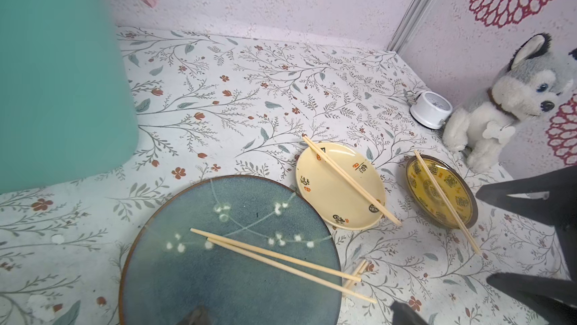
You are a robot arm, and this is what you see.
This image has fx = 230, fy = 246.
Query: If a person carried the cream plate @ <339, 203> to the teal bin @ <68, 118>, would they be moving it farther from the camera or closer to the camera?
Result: closer
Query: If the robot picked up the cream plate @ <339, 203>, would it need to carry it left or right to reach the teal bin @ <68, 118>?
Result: left
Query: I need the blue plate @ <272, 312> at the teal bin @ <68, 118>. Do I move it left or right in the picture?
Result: left
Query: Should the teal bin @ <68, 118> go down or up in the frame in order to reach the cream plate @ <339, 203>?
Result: down
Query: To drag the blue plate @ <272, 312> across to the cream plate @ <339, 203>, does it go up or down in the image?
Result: up
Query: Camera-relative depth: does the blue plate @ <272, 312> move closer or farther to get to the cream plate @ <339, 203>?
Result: farther
